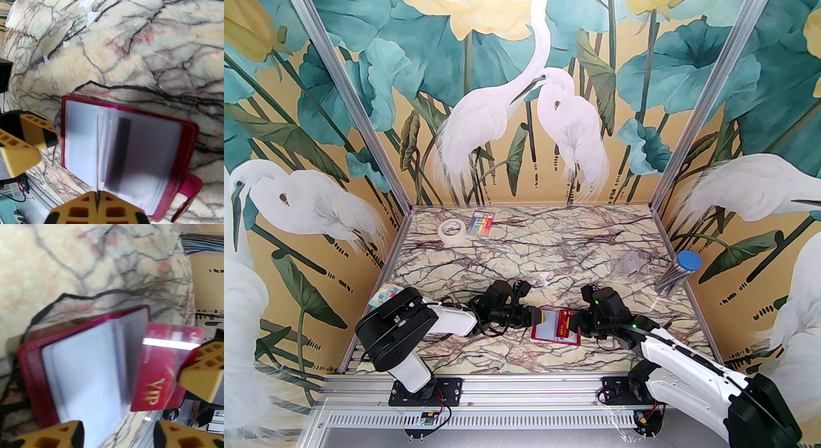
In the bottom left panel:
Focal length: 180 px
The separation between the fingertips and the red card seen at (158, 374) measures 6.6 cm.
